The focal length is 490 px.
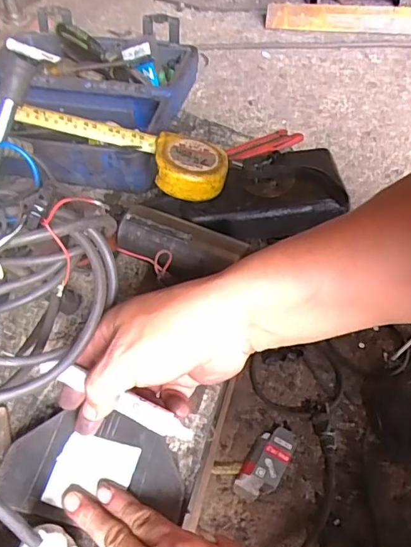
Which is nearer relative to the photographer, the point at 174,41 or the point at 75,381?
the point at 75,381

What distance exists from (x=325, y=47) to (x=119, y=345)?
121.4 cm

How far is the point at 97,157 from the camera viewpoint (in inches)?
21.14

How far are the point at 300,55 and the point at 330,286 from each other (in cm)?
113.8

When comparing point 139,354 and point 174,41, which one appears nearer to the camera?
point 139,354

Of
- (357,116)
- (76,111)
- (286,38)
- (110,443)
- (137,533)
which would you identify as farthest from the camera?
(286,38)

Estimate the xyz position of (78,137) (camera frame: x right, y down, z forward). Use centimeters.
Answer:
(-13.6, -14.6, 51.8)

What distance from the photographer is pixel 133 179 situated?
552 millimetres

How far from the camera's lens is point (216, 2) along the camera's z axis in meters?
1.43

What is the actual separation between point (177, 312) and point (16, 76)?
0.20m

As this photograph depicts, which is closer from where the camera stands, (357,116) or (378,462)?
(378,462)

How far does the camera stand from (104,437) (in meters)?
0.39

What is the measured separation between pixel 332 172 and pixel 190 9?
45.50 inches

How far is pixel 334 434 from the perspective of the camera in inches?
26.56

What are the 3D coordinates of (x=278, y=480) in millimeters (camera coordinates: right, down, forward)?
(97, 278, 654)

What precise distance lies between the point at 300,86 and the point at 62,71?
0.73 meters

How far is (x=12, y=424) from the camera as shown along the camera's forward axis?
418mm

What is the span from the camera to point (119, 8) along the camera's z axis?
4.912 feet

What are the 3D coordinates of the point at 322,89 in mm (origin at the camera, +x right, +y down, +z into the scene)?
(283, -446, 1173)

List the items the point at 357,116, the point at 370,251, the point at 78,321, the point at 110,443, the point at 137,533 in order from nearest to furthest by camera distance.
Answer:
1. the point at 370,251
2. the point at 137,533
3. the point at 110,443
4. the point at 78,321
5. the point at 357,116

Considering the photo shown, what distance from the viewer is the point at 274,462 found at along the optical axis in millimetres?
667

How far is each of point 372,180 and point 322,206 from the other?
1.810 ft

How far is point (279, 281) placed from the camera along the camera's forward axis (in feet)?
0.98
